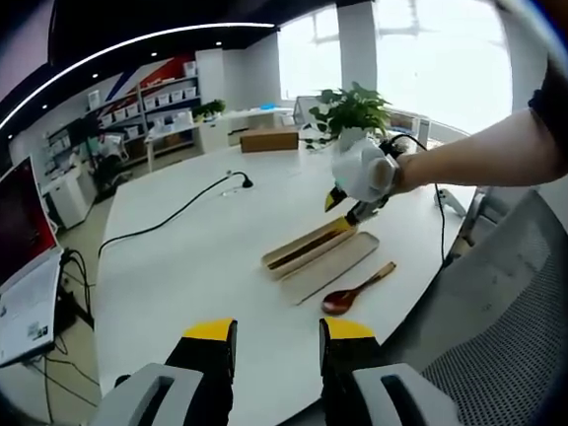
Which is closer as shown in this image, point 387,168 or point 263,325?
point 387,168

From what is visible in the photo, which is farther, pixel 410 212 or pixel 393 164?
pixel 410 212

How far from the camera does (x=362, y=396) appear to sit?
0.138 ft

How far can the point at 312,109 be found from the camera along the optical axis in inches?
39.96

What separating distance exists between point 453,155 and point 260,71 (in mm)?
5431

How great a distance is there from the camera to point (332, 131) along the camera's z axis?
96.5cm

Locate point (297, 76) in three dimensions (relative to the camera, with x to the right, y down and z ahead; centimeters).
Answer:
(25.4, -274.7, 353.8)

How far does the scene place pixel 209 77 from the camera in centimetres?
438.4

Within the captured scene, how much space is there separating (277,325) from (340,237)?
0.236m

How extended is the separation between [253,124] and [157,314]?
4.070 metres

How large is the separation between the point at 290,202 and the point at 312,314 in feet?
1.170

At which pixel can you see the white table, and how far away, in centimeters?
(175, 271), 39.2 centimeters

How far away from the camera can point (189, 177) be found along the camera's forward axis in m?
0.843

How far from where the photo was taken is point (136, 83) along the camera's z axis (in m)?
3.562

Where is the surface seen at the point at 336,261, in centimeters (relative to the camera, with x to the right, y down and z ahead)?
(10.5, 9.6, 39.7)

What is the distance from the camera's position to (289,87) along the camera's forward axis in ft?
12.566

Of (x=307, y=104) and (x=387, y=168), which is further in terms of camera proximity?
(x=307, y=104)

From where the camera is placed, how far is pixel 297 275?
0.373 metres
